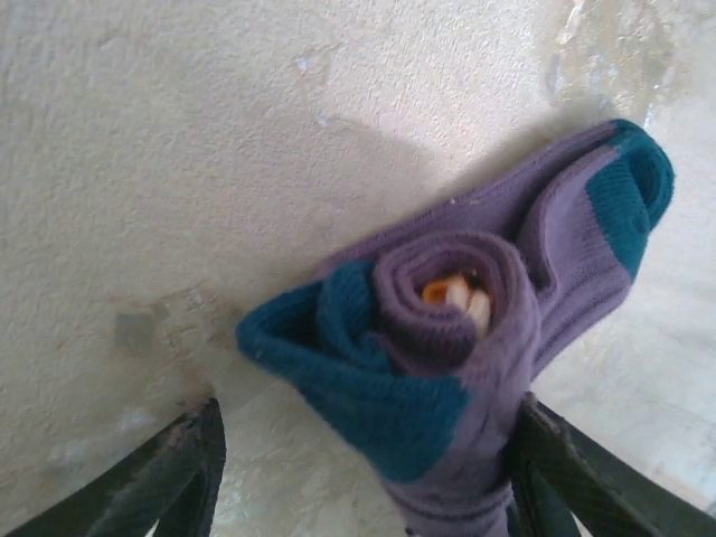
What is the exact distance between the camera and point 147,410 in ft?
0.29

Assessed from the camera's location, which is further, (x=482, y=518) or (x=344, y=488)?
(x=344, y=488)

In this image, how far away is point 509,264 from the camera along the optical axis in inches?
3.80

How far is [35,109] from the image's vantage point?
6.4 cm

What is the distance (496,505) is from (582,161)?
0.10m

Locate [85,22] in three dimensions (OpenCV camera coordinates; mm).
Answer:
(-40, -36, 65)

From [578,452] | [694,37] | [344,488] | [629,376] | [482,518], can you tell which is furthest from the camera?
[629,376]

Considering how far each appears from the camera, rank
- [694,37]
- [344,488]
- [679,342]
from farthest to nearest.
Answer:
[679,342]
[694,37]
[344,488]

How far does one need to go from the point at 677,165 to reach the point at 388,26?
18.0 cm

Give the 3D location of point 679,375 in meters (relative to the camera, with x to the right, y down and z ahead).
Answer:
(0.231, 0.078, 0.306)

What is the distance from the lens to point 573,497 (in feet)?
0.21

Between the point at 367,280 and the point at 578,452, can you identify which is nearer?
the point at 578,452

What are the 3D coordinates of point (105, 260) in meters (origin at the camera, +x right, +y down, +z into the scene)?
(-0.043, -0.001, 0.076)

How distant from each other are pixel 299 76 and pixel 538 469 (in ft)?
0.28

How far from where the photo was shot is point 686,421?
0.36m

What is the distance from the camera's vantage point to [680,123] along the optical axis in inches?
7.57

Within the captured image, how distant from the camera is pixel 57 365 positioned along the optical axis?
7.6 cm

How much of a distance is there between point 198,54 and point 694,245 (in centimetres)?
28.2

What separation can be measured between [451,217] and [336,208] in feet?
0.11

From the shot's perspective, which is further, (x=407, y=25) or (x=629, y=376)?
(x=629, y=376)

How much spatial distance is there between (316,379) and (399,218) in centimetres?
5.1

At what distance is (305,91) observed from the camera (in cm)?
8.8

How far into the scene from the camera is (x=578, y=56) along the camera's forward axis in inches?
5.36
